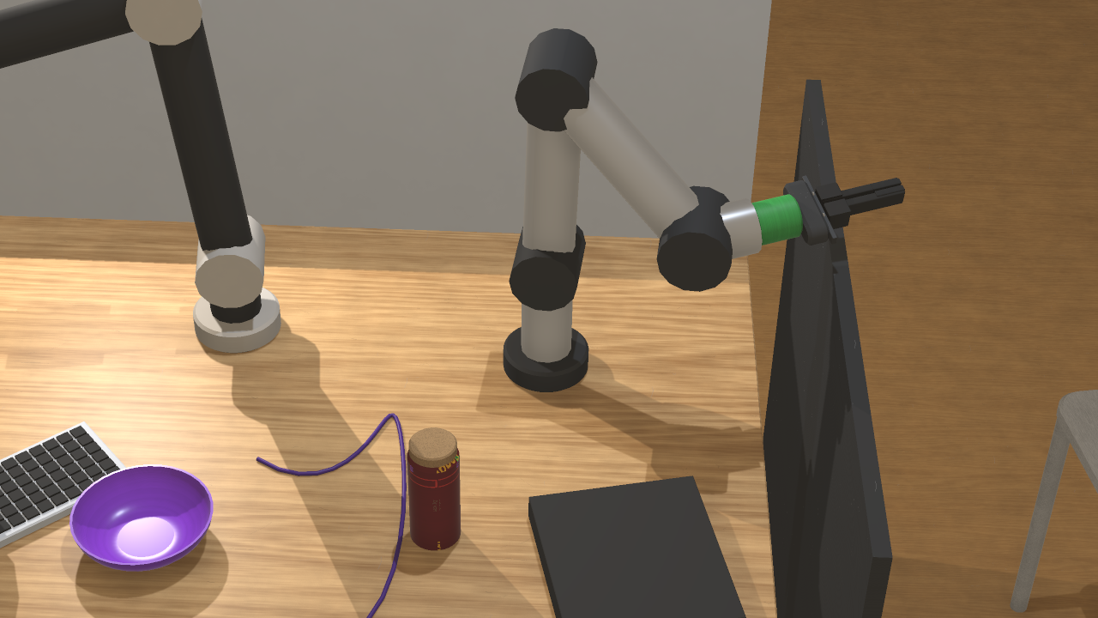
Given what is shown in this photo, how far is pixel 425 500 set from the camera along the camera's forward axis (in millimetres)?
2186

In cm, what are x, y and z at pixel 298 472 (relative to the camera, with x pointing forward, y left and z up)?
(233.9, 31.4, -20.5)

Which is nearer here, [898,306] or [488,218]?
[488,218]

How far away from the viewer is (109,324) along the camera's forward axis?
2569 millimetres

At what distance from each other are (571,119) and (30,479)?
80.4 cm

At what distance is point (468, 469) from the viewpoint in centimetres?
235.7

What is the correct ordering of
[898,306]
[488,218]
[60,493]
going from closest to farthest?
[60,493]
[488,218]
[898,306]

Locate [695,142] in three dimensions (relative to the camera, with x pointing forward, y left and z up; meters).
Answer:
(2.751, -0.216, 0.247)

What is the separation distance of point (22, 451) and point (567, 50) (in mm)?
852

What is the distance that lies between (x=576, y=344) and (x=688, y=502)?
0.326 metres

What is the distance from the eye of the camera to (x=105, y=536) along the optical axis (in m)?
2.246

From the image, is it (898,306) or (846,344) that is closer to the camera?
(846,344)

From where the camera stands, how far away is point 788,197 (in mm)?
2226

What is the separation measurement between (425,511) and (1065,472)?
1636mm

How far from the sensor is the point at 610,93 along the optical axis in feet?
8.873

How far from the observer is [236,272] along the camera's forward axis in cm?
245.0

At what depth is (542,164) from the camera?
2.273 meters

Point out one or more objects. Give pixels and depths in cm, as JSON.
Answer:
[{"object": "bowl", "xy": [141, 517], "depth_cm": 227.5}]
